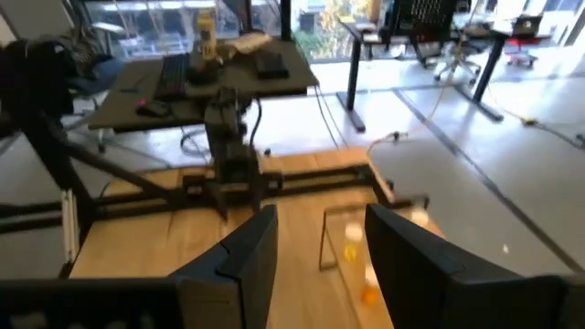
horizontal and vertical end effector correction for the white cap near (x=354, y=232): right 73 millimetres, down 198 millimetres
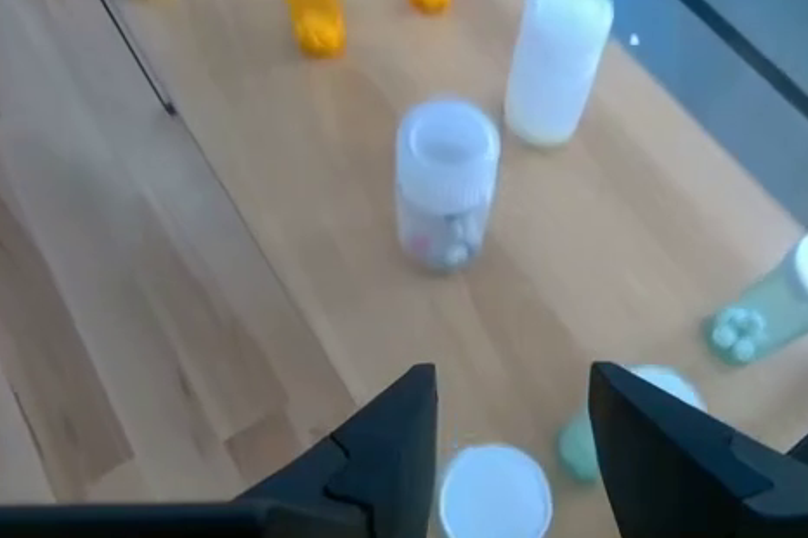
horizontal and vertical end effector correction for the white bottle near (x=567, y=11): right 24 millimetres, up 78 millimetres
